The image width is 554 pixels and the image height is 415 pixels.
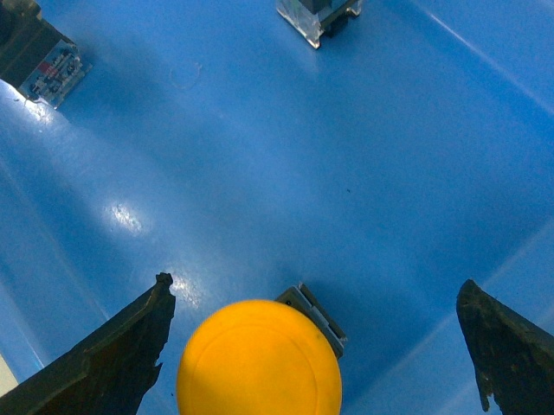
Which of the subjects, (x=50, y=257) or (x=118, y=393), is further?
(x=50, y=257)

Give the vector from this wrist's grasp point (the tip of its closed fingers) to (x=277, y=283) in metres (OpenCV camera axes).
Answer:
(-0.010, 0.006, 0.051)

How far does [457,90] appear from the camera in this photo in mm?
155

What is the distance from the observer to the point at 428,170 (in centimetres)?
15.2

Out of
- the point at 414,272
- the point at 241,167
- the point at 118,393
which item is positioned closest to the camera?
the point at 118,393

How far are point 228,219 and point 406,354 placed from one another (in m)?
0.09

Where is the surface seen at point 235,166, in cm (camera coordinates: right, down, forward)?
(-2.2, -2.4, 16.5)

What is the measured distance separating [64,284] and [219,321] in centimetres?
11.5

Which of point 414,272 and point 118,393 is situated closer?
point 118,393

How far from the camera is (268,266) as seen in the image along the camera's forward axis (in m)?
0.15

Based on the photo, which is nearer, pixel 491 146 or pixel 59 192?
pixel 491 146

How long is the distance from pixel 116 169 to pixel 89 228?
3.2 cm

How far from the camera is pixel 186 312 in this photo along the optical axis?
0.511 ft

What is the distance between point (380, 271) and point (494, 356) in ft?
0.21

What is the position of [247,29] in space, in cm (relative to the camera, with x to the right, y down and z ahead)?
(-1.7, -9.6, 17.7)

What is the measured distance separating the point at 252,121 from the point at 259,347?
11.9 centimetres

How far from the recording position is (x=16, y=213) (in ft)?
0.55

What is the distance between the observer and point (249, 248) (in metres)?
0.16

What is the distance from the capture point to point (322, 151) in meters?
0.16

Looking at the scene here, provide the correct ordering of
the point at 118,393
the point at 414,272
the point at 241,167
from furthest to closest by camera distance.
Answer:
the point at 241,167, the point at 414,272, the point at 118,393

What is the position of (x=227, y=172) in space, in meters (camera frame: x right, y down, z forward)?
(-0.025, -0.021, 0.166)

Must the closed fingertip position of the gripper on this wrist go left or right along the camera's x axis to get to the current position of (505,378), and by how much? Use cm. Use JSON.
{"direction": "right", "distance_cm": 4.4}

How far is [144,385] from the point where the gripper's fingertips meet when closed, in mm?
49

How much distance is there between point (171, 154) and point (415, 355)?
0.463 feet

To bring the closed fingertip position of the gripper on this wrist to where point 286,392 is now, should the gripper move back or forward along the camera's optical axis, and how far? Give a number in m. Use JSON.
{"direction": "back", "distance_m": 0.028}

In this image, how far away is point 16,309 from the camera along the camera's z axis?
0.14 meters

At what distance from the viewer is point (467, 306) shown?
0.312 ft
